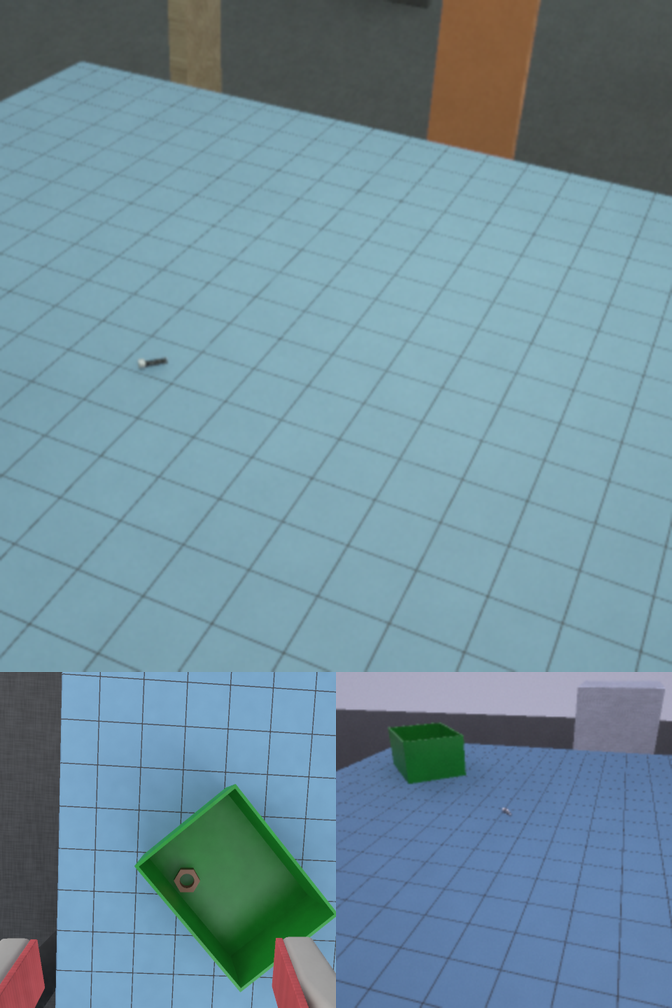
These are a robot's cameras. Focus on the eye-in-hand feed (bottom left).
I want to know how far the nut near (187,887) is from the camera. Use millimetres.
437 millimetres
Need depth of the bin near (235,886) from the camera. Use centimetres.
44.7 centimetres
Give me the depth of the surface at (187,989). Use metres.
0.464 metres
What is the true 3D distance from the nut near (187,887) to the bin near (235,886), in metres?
0.058 metres
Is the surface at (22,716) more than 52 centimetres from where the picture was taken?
yes
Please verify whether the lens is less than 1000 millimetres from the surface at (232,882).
yes
